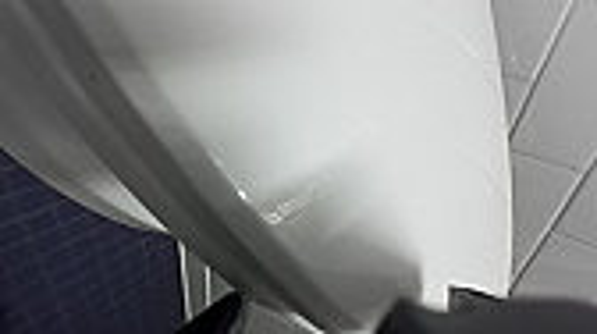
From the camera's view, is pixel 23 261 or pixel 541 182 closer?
pixel 541 182

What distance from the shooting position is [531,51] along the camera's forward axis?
0.308m

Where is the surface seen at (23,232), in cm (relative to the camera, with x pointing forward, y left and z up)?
(62.5, 53.6, -11.3)

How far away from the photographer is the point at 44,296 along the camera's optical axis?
0.707 metres

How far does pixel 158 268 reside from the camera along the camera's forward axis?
0.974m

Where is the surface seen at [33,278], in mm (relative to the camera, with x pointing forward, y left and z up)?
(674, 555, -220)

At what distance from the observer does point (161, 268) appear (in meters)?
0.986

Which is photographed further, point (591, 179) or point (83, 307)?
point (83, 307)

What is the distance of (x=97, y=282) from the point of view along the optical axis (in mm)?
812

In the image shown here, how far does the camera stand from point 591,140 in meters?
0.310

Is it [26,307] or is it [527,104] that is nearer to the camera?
[527,104]

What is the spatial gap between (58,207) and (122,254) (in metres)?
0.233

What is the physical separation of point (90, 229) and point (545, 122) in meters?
0.866

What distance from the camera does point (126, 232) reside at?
0.828m

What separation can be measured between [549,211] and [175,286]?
3.437 feet

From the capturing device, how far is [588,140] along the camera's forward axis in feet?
1.012

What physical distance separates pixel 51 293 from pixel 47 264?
0.264 ft
